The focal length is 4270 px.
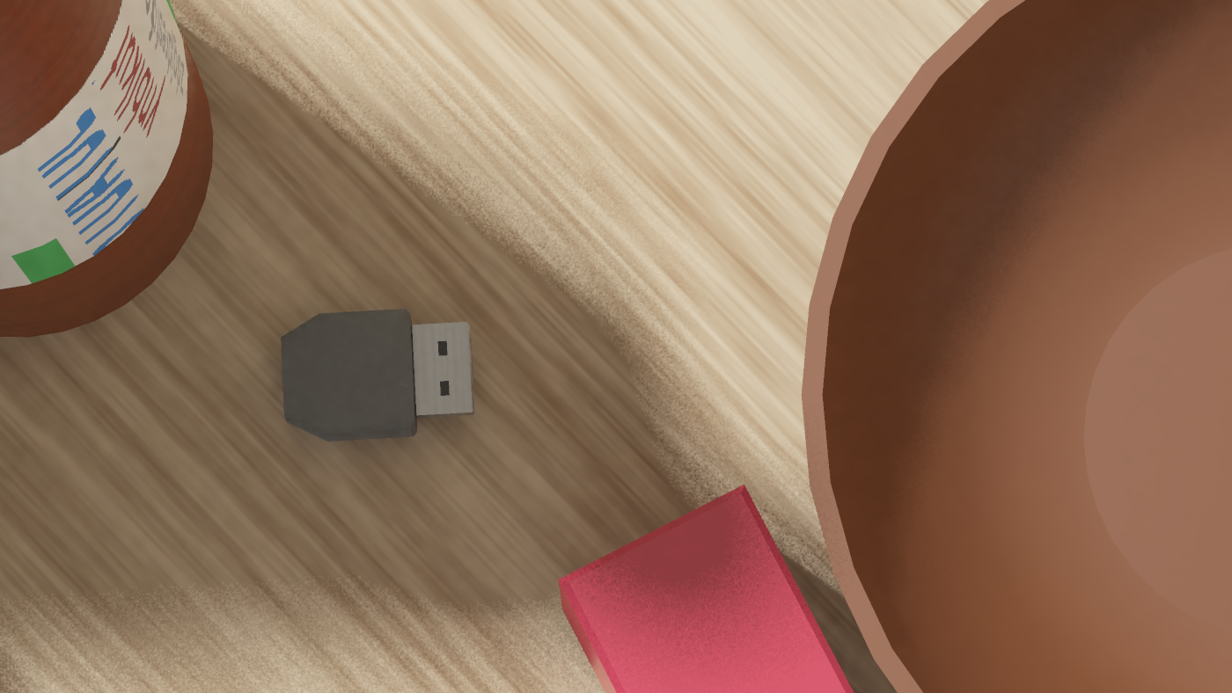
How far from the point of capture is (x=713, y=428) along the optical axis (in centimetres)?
65.4

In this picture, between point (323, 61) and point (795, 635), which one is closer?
point (795, 635)

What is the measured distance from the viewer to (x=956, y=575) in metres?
0.633

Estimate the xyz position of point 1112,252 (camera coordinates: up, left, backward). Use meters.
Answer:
(0.014, -0.076, -0.654)

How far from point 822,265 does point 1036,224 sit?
0.164 feet

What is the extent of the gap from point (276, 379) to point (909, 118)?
10.9cm

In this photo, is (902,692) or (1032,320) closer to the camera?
(902,692)

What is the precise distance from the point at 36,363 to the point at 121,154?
0.078 m

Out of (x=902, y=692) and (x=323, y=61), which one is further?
(x=323, y=61)

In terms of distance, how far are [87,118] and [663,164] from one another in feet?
0.422

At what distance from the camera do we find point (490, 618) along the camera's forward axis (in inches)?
25.57

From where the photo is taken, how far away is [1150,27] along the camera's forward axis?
25.11 inches

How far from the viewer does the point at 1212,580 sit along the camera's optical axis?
646 millimetres

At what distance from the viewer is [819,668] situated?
606 millimetres

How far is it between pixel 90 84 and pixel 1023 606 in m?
0.173

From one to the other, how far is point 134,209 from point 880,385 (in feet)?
0.368

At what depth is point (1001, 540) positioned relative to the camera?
2.105 ft

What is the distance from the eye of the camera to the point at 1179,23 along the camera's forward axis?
2.095 feet

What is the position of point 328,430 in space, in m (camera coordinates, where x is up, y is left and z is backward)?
(-0.013, 0.043, -0.645)

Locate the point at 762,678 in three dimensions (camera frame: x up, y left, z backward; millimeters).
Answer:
(-47, -21, -606)

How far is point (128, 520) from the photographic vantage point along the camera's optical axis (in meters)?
0.652
